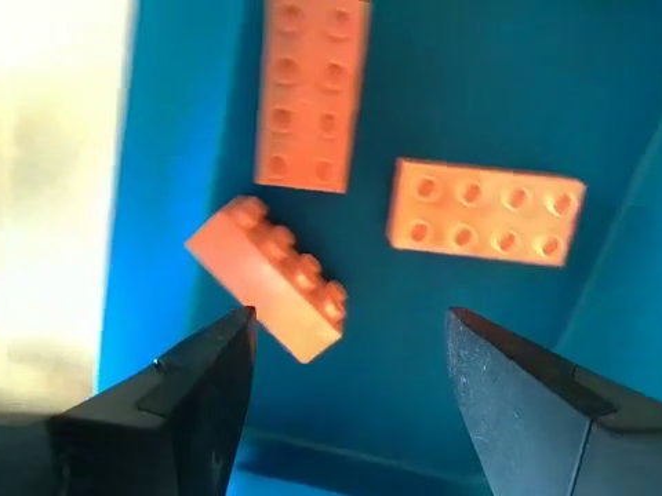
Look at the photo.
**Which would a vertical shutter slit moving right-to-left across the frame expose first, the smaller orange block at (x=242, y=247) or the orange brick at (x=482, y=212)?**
the orange brick

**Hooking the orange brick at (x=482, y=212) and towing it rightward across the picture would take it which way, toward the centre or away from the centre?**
away from the centre

